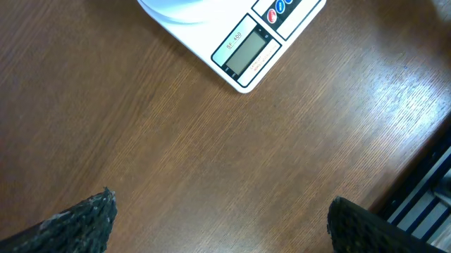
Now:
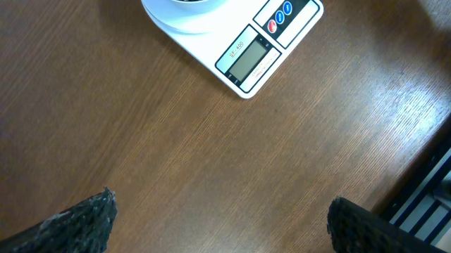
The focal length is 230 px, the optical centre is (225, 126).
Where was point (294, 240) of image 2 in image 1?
[292, 238]
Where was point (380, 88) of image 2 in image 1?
[383, 82]
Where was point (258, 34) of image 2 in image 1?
[257, 24]
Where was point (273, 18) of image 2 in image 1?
[273, 7]
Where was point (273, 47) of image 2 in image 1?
[272, 38]
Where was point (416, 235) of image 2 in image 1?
[414, 233]
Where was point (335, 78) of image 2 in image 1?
[337, 72]
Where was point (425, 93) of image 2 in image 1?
[428, 87]
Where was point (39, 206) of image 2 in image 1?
[26, 207]
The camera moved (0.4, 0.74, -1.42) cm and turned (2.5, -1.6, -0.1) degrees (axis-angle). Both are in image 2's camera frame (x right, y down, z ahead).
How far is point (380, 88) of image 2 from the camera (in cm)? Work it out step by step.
Match in image 1: (383, 82)
Lens distortion: small
With the camera's turn undone = (383, 82) rotated by (-2.5, 1.6, 0.1) degrees = (391, 92)
Parallax in x = 391 - 380 = 11 px
Pixels from centre = 391 - 225 = 166 px
Depth = (focal length * move right - pixels from centre * move ahead) / parallax = (230 * 0.4 - 166 * (-1.42)) / 11 = (92 - (-235.72)) / 11 = 327.72 / 11 = 29.8 cm
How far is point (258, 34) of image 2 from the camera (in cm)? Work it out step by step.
Match in image 1: (257, 24)
Lens distortion: small
With the camera's turn undone = (257, 24) rotated by (-2.5, 1.6, 0.1) degrees = (263, 35)
Parallax in x = 263 - 258 = 5 px, too small to triangulate
Depth by eye ~ 28.2 cm
